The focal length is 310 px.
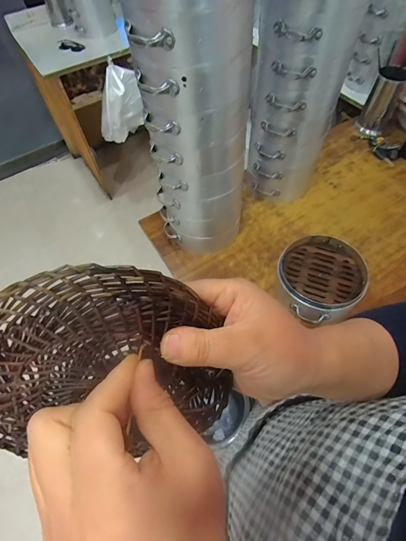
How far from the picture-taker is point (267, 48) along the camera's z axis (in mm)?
614

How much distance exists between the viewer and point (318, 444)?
249 mm

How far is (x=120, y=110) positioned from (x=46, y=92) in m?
0.659

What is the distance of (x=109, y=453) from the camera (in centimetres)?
13.0

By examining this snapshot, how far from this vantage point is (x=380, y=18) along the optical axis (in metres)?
0.932

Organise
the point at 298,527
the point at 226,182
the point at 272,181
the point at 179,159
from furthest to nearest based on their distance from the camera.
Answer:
the point at 272,181 > the point at 226,182 > the point at 179,159 > the point at 298,527

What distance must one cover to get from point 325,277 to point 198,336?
586 millimetres

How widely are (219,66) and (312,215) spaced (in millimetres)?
489

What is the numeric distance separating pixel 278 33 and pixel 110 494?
719 millimetres

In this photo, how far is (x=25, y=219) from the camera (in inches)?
75.11

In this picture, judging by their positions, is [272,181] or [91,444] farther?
[272,181]

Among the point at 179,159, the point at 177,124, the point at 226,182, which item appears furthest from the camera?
the point at 226,182

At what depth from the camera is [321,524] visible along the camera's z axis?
19.9 cm

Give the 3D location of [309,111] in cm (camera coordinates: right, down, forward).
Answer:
(23.6, -35.3, 67.7)

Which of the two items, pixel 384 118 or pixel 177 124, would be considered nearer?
pixel 177 124

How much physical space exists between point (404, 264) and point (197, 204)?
52.8 cm

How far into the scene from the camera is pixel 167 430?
6.17 inches

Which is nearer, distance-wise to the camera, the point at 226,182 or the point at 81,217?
the point at 226,182

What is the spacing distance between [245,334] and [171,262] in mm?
635

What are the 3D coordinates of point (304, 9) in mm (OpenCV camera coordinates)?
(184, -471, 552)

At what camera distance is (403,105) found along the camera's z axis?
96.1cm

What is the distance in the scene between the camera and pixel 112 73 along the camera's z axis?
139.0 cm

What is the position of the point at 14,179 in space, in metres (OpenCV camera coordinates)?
(-1.308, -0.630, 2.124)
